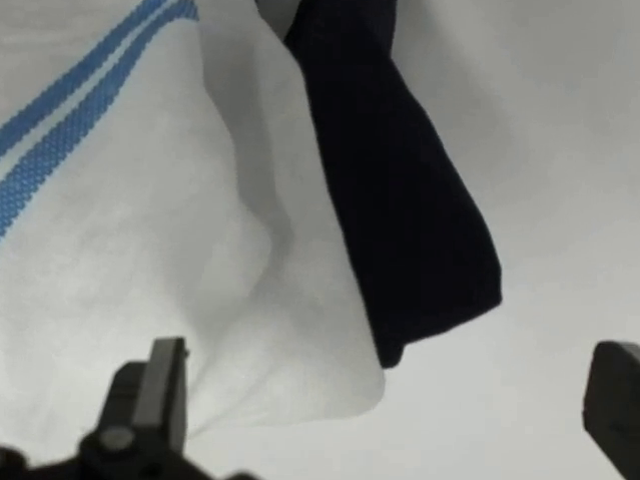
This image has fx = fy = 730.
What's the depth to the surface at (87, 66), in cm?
20.9 cm.
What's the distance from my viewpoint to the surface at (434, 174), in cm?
22.1 cm.
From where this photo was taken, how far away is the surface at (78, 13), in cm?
22.8 cm.
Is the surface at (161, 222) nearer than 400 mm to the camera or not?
Yes.
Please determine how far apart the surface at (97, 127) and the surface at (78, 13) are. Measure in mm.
54 mm.
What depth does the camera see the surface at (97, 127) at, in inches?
7.7 in.
